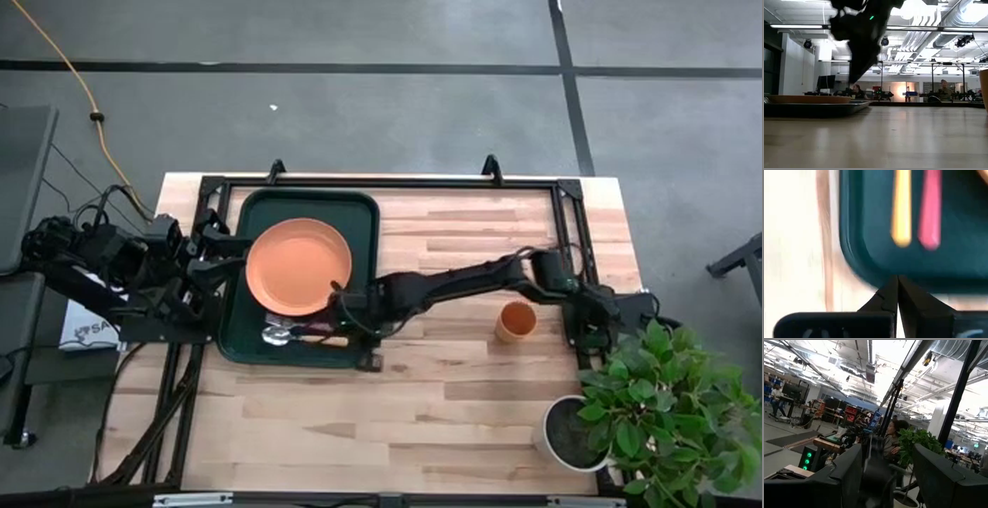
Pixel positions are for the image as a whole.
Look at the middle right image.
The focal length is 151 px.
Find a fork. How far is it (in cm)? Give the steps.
Location: (930, 208)
Opposite edges: (920, 209), (940, 210)
Apparent size = sqrt((940 - 920)^2 + (210 - 209)^2) = 20 px
Physical size ≈ 2.0 cm
Distance from the camera = focal length * physical size / apparent size = 151 * 2.0 / 20 = 15.1 cm
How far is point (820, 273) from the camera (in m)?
0.17
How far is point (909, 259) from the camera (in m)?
0.16
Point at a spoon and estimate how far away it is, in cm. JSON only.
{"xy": [901, 208], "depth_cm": 15.8}
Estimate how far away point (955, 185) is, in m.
0.15
